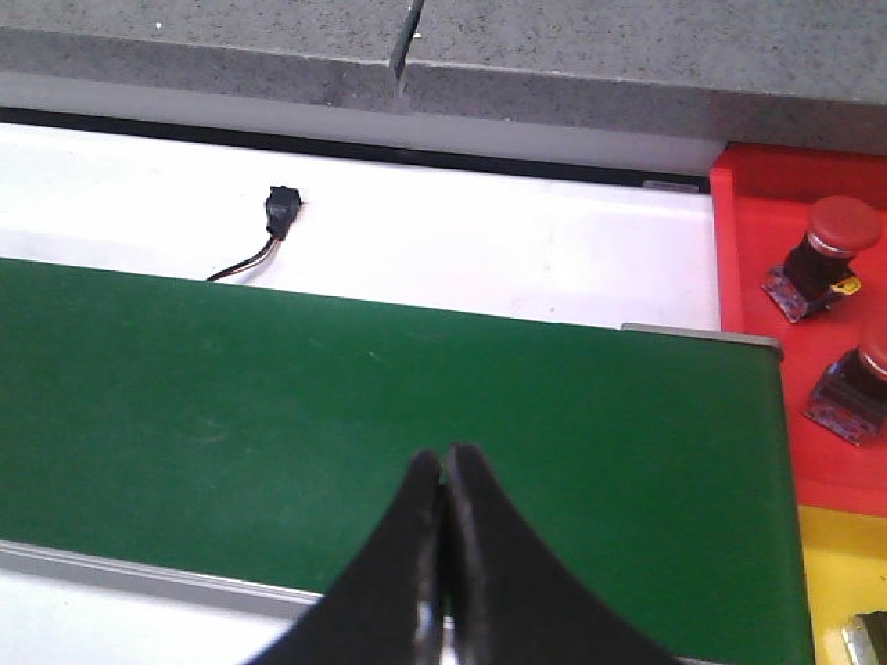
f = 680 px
What's the offset between my fingertips and the yellow tray at (832, 583), per axis of my own frame, in cm? Number only. Count right and up and forward as positive. (18.9, -17.1, 17.5)
Determine how far the end effector tips are from the green belt at (348, 417). (in cm) Number only. 21.4
Which side would I find the red tray at (756, 223) on relative to my fingers, left or right? right
How far forward is the red tray at (756, 223), measured from the fingertips along where the gripper points, in cm? Number only. 36.7
